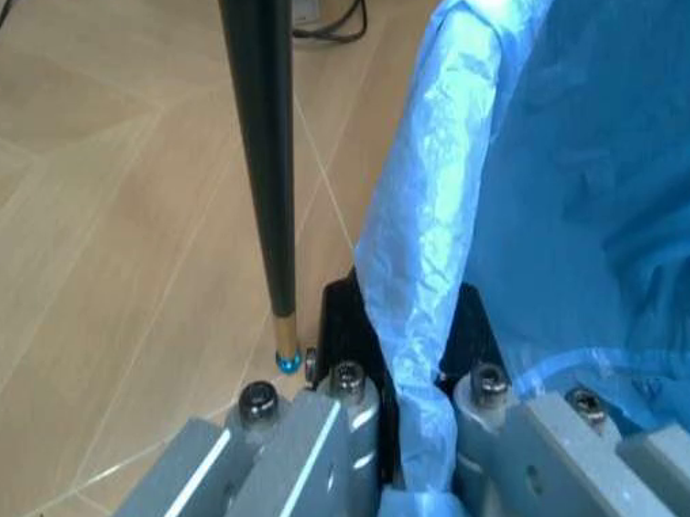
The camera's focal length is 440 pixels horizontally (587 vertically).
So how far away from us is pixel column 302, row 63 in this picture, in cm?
About 75.4 cm.
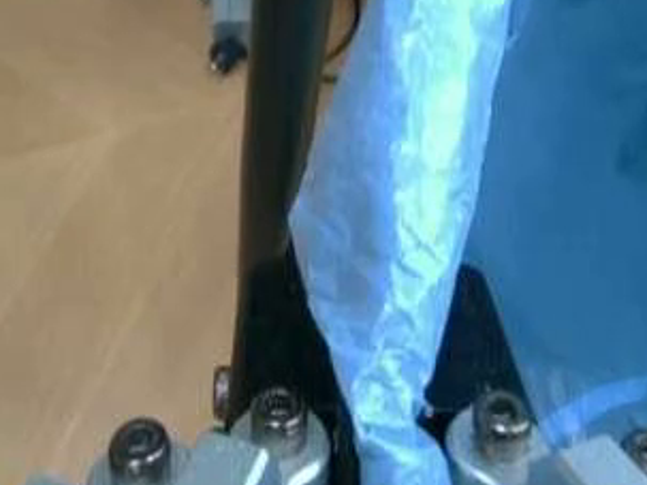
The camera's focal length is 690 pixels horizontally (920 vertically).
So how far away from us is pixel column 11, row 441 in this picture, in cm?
About 77.0 cm.
